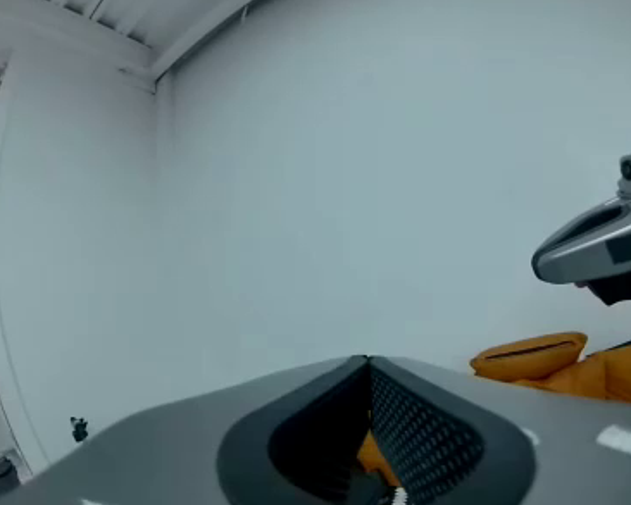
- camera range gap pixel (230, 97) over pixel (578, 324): 0.78 metres
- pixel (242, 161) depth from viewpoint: 1.37 metres
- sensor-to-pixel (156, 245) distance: 1.64 metres
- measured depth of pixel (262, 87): 1.30 metres
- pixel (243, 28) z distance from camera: 1.38 metres
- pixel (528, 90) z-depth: 0.68 metres
